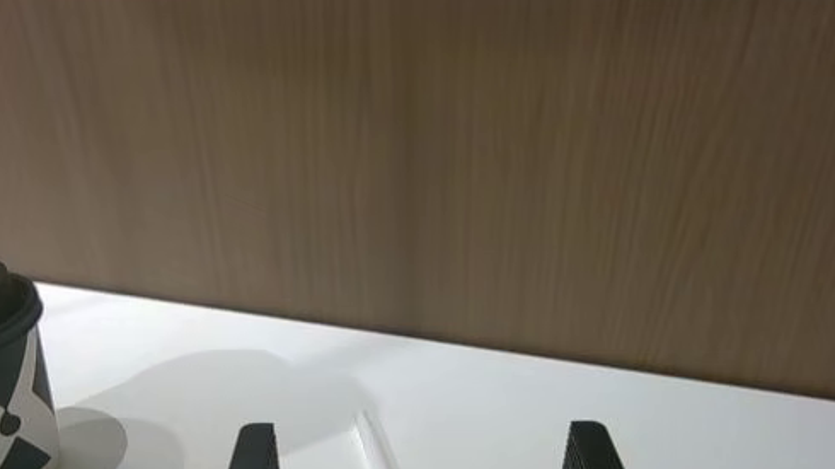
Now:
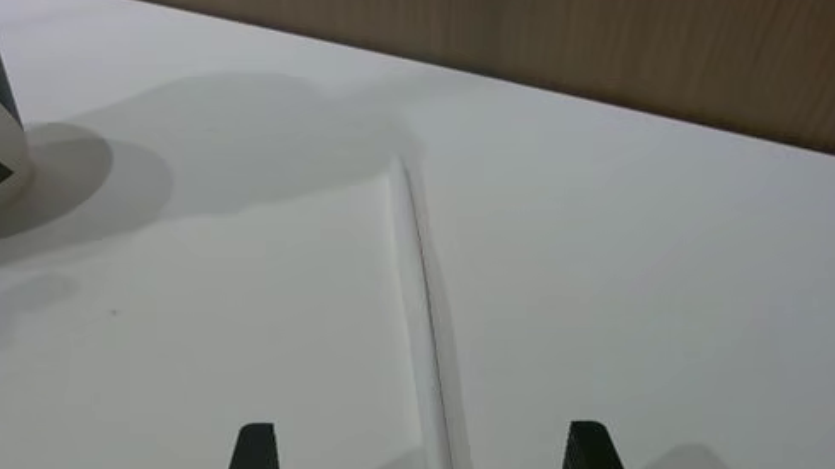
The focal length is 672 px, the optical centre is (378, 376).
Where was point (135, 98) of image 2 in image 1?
[133, 379]
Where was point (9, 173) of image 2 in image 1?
[48, 458]
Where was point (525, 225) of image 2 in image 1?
[470, 457]
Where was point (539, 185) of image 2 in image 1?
[473, 423]
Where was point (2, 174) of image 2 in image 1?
[43, 461]
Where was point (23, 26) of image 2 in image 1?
hidden
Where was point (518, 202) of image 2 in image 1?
[461, 438]
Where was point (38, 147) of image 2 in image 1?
[59, 430]
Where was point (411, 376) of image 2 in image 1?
out of view
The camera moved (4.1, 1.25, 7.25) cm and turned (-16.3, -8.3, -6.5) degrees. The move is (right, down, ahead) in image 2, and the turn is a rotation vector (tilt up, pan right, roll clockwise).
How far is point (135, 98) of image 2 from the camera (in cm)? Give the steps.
Match in image 1: (133, 379)
Lens distortion: small
Corrected for the turn = (133, 379) rotated by (16.3, 8.3, 6.5) degrees = (243, 164)
Disparity in x = 243 - 135 = 108 px
Pixels from centre = 243 - 378 = -135 px
Depth = (focal length * move right - pixels from centre * move ahead) / disparity = (672 * 4.1 - (-135) * 7.25) / 108 = (2755.2 - (-978.75)) / 108 = 3733.95 / 108 = 34.6 cm
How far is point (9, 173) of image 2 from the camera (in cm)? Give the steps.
Match in image 1: (48, 458)
Lens distortion: small
Corrected for the turn = (48, 458) rotated by (16.3, 8.3, 6.5) degrees = (162, 235)
Disparity in x = 162 - 9 = 153 px
Pixels from centre = 162 - 378 = -216 px
Depth = (focal length * move right - pixels from centre * move ahead) / disparity = (672 * 4.1 - (-216) * 7.25) / 153 = (2755.2 - (-1566)) / 153 = 4321.2 / 153 = 28.2 cm
